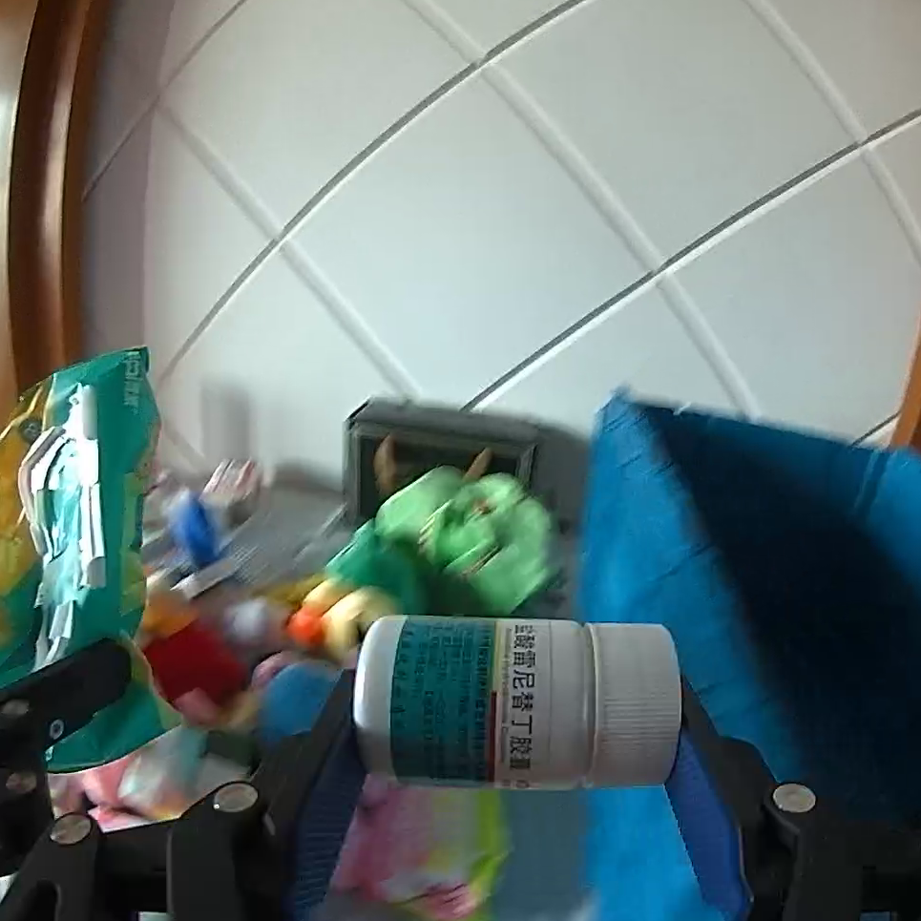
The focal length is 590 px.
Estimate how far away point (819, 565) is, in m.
0.704
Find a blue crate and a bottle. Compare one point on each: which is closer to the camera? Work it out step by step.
Blue crate: pixel (862, 622), depth ~ 64.6 cm
Bottle: pixel (459, 700), depth ~ 9.8 cm
Depths: 9.8 < 64.6
Answer: bottle
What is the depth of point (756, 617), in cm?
73.6
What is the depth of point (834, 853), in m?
0.061
